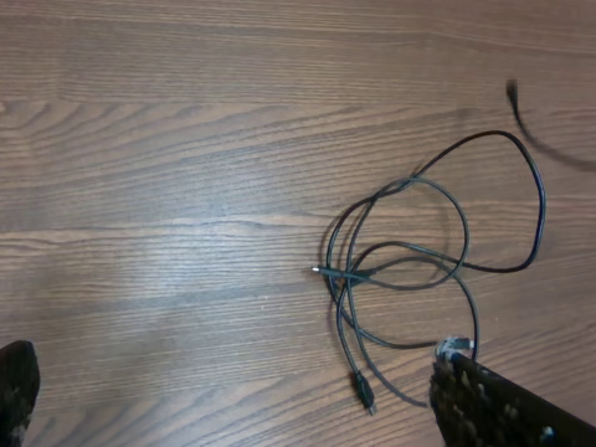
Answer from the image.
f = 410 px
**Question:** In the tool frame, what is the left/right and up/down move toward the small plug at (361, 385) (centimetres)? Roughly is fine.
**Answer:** You'd move 12 cm to the right and 26 cm down.

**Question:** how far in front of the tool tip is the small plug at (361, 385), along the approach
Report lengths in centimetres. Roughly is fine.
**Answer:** The small plug at (361, 385) is 23 cm ahead.

